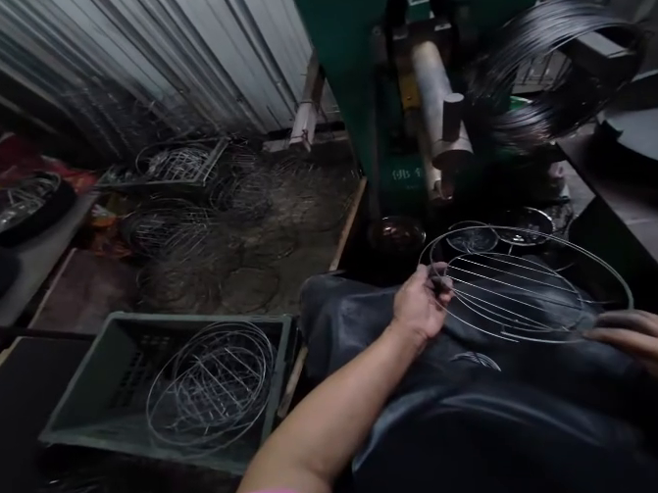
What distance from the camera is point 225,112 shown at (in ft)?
4.343

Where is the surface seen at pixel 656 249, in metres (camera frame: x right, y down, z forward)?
(0.549, 0.006, 0.512)

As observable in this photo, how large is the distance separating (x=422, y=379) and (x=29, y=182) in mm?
1770

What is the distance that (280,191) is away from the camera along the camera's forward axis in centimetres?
138.5

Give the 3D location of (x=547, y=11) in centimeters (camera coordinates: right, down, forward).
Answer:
(31.8, -45.1, 37.7)

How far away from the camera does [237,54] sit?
1043 mm

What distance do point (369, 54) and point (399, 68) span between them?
6.2 centimetres

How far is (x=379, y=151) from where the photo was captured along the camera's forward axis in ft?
2.165

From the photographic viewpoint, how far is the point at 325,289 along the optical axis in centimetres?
60.1

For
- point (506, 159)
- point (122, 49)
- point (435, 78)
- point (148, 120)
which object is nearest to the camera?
point (435, 78)

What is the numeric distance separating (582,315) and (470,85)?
1.563 ft

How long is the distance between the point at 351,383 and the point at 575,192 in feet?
4.239

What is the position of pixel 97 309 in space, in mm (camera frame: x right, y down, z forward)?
(-862, 300, 1252)

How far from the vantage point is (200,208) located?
132.5cm

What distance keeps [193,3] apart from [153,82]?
0.452m

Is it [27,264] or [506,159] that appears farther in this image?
[27,264]

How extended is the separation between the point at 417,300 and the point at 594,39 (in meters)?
0.468

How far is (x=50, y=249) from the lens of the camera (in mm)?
1204

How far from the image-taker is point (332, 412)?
354mm

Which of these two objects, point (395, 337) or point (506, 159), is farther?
point (506, 159)

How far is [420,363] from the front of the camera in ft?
1.604

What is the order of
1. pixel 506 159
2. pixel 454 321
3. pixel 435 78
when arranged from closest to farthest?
1. pixel 435 78
2. pixel 454 321
3. pixel 506 159

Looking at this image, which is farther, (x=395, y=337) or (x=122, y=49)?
(x=122, y=49)
